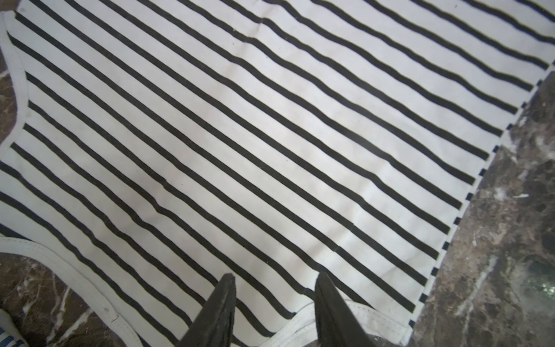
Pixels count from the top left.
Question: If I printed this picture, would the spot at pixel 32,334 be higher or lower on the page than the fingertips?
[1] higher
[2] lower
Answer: 2

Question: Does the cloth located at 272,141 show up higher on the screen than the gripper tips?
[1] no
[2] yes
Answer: 2

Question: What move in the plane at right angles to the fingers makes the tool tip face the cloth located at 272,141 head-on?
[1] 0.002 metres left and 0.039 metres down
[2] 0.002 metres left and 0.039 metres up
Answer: 2

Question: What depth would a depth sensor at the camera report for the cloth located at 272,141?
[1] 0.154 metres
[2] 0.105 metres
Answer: 1

